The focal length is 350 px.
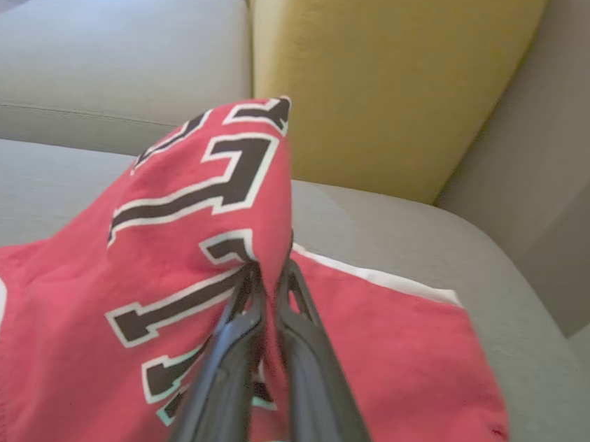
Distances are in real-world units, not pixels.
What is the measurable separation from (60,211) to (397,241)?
0.318 m

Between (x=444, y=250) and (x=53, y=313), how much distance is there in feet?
1.215

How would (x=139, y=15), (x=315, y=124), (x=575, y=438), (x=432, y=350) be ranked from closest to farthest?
(x=432, y=350), (x=575, y=438), (x=315, y=124), (x=139, y=15)

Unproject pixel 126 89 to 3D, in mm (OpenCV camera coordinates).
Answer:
(-262, -204, 526)

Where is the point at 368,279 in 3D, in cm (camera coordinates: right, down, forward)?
(5.4, 4.3, 25.6)

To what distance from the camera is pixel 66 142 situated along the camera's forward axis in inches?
19.13

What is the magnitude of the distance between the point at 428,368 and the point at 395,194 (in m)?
0.399

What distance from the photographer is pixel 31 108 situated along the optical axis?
18.51 inches

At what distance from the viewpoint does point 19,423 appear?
10.7 cm

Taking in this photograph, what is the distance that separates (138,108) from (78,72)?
0.403 feet

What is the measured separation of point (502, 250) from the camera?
1.578 feet

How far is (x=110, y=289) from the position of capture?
0.101 m

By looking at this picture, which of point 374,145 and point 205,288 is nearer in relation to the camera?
point 205,288

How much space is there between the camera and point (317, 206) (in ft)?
1.249

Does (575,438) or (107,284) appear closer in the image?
(107,284)

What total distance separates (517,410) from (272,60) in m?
0.471

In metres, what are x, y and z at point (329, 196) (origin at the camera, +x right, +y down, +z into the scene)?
(0.040, -0.029, 0.413)

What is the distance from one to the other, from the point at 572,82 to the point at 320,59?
0.285m

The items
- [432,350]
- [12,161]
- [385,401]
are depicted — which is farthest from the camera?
[12,161]

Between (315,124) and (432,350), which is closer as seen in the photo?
(432,350)

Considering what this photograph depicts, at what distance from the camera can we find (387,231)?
1.252ft

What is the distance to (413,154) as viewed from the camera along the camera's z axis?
1.726ft

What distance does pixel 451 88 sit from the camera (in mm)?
462
